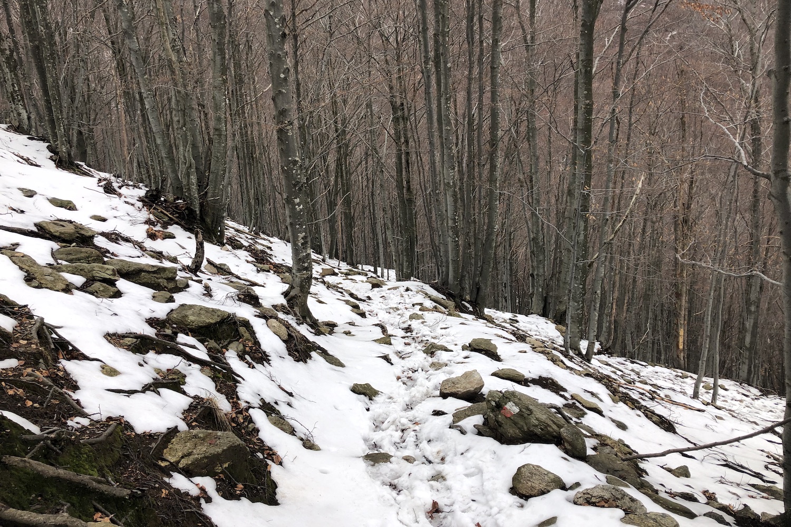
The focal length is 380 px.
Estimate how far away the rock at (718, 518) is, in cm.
292.3
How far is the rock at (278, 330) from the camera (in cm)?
463.3
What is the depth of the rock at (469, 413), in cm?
395.7
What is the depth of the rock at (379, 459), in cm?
347.7
